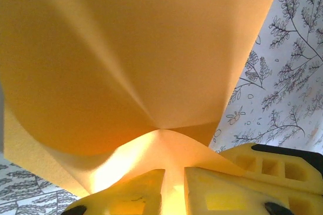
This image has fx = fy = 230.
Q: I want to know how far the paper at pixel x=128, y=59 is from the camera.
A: 8.1 centimetres.
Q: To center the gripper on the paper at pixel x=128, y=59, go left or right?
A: Left.
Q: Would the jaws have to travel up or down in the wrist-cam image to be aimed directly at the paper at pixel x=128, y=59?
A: Up.
